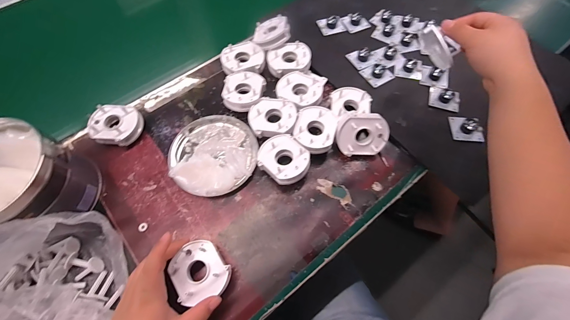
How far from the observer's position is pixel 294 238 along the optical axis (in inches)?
13.88

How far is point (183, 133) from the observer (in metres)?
0.410

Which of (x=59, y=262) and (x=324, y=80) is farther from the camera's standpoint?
(x=324, y=80)

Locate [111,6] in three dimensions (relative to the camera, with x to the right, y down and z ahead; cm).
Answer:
(-45.7, -40.5, 69.6)

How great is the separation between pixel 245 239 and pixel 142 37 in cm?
78.9

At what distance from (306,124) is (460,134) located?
9.44 inches

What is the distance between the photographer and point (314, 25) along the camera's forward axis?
0.508 metres

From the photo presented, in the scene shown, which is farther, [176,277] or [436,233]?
[436,233]

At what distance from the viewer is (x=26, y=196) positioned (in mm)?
277

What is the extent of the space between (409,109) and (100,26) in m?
0.806

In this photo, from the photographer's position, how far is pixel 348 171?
0.389m

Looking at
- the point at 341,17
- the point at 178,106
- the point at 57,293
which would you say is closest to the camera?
the point at 57,293

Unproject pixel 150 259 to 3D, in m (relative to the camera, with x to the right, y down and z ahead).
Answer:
(-0.136, 0.101, 0.268)

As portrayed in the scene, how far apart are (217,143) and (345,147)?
0.194 m

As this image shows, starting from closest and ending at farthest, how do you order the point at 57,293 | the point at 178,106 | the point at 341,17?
the point at 57,293
the point at 178,106
the point at 341,17

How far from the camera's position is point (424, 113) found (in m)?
0.422

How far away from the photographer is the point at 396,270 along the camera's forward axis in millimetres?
1053

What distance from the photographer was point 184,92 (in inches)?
17.80

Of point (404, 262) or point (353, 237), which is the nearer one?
point (353, 237)

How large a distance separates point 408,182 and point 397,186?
0.062 ft

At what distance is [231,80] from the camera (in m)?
0.416

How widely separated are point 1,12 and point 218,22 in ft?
1.861

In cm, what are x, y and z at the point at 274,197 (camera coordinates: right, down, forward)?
(-1.5, 5.4, 37.6)
